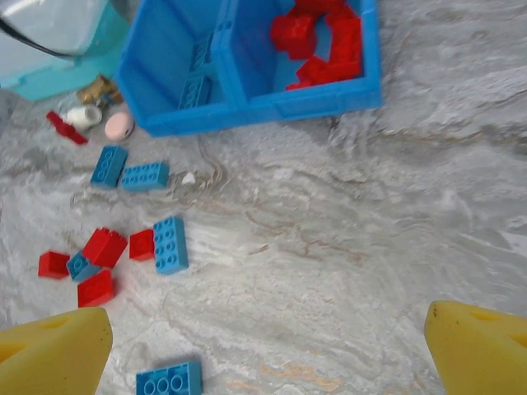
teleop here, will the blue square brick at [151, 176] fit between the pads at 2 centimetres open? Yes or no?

No.

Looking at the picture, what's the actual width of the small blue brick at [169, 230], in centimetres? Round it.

4 centimetres.

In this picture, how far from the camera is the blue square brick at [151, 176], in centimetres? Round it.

43 centimetres.

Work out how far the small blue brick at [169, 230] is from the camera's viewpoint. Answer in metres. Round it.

0.38 metres.

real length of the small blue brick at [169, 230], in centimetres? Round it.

7 centimetres.

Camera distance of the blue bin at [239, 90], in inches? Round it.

14 inches.

